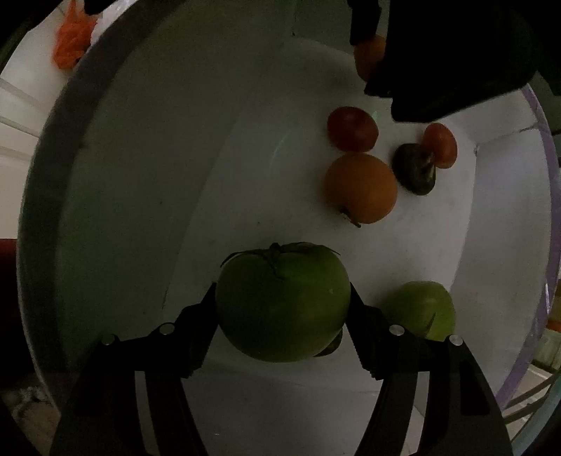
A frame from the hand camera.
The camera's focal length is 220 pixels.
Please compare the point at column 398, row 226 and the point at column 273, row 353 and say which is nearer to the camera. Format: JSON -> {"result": "point at column 273, row 353"}
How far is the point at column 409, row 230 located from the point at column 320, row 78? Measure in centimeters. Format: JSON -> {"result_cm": 15.4}
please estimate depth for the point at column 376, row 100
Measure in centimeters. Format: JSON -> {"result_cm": 15.7}
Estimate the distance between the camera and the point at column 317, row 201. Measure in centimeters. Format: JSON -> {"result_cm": 15.7}
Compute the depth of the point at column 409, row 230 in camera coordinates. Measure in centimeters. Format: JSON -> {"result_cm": 15.7}
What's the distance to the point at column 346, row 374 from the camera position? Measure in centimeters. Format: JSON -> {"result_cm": 16.0}
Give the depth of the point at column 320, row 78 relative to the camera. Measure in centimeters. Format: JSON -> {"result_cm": 15.5}
